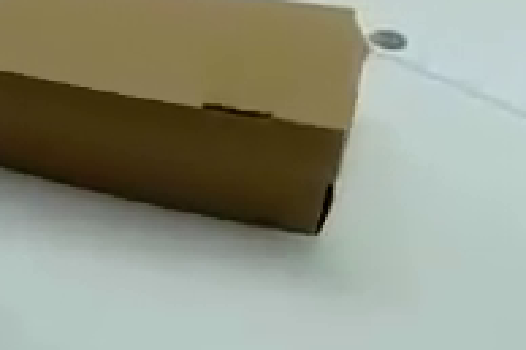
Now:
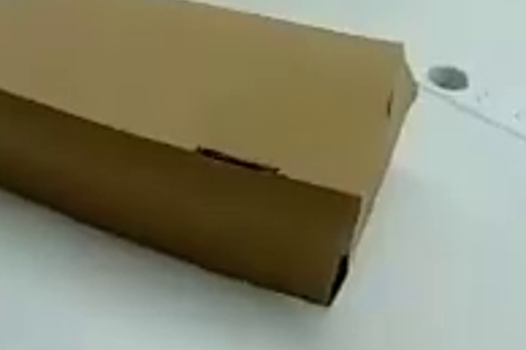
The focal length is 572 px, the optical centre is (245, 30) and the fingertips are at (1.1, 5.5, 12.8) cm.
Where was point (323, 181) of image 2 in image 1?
[313, 121]
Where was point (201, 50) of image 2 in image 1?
[184, 25]
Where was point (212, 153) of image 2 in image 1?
[216, 107]
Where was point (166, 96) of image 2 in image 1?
[160, 65]
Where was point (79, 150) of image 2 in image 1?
[81, 122]
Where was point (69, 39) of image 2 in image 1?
[62, 24]
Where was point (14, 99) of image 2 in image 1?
[25, 80]
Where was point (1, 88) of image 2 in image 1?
[10, 71]
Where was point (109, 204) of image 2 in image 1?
[107, 168]
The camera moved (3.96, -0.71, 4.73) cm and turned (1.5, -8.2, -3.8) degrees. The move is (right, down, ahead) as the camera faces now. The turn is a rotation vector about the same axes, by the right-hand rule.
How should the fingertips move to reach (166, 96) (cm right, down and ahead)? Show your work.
Same point in image 1: (160, 65)
Lens distortion: small
Corrected for the turn = (160, 65) rotated by (-1.5, 8.2, 3.8) degrees = (240, 77)
Shift in x = 240 - 166 = 74 px
Pixels from centre = 240 - 245 = -5 px
Depth = (focal length * move right - pixels from centre * move ahead) / shift = (572 * 3.96 - (-5) * 4.73) / 74 = (2265.12 - (-23.65)) / 74 = 2288.77 / 74 = 30.9 cm
Right of the camera = (x - centre x) * depth / focal length = (166 - 245) * 30.9 / 572 = -4.3 cm
Down from the camera = (y - centre y) * depth / focal length = (96 - 30) * 30.9 / 572 = 3.6 cm
From the fingertips = (right, down, depth) - fingertips = (-4.3, 3.6, 30.9) - (1.1, 5.5, 12.8) = (-5.4, -1.9, 18.1) cm
Is that point where the fingertips would close? no
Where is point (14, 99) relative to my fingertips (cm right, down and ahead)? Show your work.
Same point in image 1: (25, 80)
Lens distortion: large, but it has little effect on this depth
Corrected for the turn = (25, 80) rotated by (-1.5, 8.2, 3.8) degrees = (111, 81)
Shift in x = 111 - 14 = 97 px
Pixels from centre = 111 - 245 = -134 px
Depth = (focal length * move right - pixels from centre * move ahead) / shift = (572 * 3.96 - (-134) * 4.73) / 97 = (2265.12 - (-633.82)) / 97 = 2898.94 / 97 = 29.9 cm
Right of the camera ≈ -12.8 cm
Down from the camera ≈ 3.8 cm
From the fingertips = (right, down, depth) - fingertips = (-12.8, 3.8, 29.9) - (1.1, 5.5, 12.8) = (-13.9, -1.7, 17.1) cm
Is that point where the fingertips would close? no
